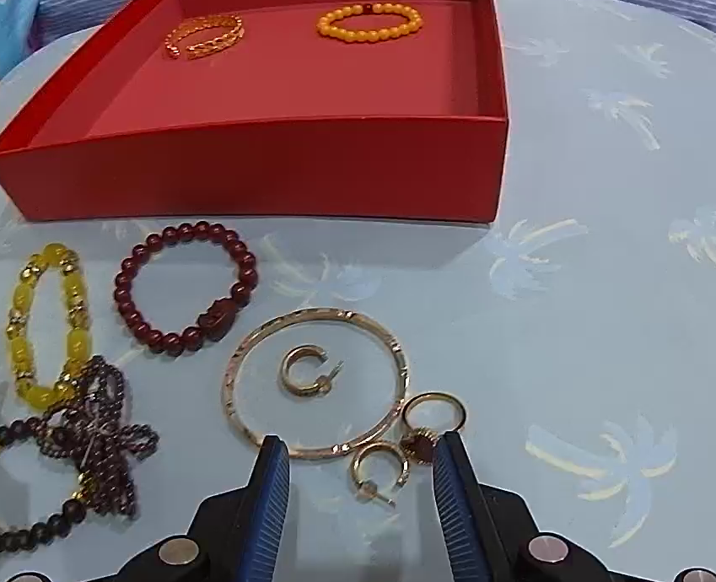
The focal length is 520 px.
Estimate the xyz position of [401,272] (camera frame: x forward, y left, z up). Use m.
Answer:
(0.197, -0.016, 0.007)

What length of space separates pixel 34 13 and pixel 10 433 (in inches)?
20.18

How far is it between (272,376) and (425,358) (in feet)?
0.173

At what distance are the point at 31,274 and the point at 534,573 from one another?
244mm

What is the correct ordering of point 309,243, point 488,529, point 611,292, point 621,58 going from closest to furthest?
point 488,529 → point 611,292 → point 309,243 → point 621,58

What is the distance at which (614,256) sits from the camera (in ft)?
0.628

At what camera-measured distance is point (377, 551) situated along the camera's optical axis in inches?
5.46

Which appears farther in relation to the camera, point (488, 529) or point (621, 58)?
point (621, 58)

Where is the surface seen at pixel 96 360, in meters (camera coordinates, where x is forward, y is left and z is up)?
(0.182, 0.100, -0.025)

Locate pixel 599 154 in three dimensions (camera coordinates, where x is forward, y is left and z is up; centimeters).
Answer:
(22.8, -11.6, 6.7)

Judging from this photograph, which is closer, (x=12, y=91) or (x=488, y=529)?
(x=488, y=529)

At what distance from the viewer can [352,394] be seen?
6.70 inches

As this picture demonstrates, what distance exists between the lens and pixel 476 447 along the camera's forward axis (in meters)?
0.155

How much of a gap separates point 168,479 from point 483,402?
0.352 ft

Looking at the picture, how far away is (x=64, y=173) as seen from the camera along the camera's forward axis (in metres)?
0.210

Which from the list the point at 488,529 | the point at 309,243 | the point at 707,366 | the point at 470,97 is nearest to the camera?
the point at 488,529

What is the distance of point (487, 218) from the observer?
7.93 inches

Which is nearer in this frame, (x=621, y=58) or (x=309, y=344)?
(x=309, y=344)

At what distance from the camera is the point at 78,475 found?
0.160m

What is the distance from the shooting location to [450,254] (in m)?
0.200

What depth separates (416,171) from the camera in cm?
18.8

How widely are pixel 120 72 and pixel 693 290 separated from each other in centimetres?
35.6

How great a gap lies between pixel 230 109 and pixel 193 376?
16.7cm
